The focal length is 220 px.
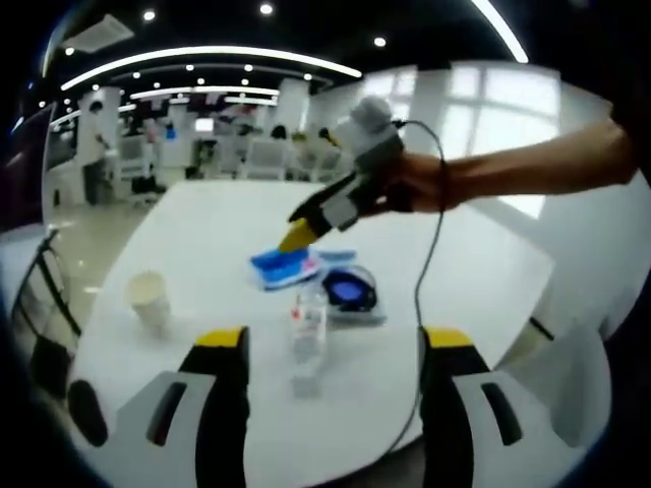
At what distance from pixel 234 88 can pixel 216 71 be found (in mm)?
797

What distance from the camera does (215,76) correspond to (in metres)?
3.85

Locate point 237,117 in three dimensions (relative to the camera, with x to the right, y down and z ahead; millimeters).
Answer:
(-2474, -3165, 4568)

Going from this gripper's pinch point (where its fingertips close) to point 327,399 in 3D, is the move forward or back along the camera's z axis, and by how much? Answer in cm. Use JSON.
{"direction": "forward", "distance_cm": 9.5}

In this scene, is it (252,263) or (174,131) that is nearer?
(252,263)

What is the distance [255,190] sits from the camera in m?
0.92

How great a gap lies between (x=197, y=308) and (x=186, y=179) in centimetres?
370.1

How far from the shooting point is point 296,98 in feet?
15.78

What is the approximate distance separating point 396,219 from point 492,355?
0.71 metres

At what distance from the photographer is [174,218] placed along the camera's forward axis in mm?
547

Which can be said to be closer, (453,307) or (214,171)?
(453,307)

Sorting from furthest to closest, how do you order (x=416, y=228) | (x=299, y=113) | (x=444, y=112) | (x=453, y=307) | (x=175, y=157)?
(x=299, y=113) > (x=175, y=157) > (x=444, y=112) > (x=416, y=228) > (x=453, y=307)

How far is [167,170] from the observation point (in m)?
3.50

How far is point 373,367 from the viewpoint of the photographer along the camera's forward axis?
275 millimetres

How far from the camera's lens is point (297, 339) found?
273 mm

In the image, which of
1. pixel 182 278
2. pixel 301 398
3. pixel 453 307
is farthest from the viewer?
pixel 453 307

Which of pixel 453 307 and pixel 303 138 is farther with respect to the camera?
pixel 303 138

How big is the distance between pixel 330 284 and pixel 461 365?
0.36 meters

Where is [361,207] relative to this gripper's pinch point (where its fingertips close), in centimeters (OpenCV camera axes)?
(3.3, -8.4, 10.1)

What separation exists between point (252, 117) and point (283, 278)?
572.2 centimetres

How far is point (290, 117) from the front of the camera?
4936 mm

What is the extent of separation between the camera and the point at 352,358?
0.937 feet

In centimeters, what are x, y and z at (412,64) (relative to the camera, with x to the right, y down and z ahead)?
(135.5, -299.1, 260.7)

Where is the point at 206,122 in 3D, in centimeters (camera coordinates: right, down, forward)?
(-180.2, -167.5, 237.8)

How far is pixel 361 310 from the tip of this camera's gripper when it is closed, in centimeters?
25.3

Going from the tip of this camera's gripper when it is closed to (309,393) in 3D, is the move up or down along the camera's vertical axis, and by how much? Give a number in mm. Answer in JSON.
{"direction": "down", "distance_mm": 144}

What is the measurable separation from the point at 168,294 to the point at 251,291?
0.542 feet
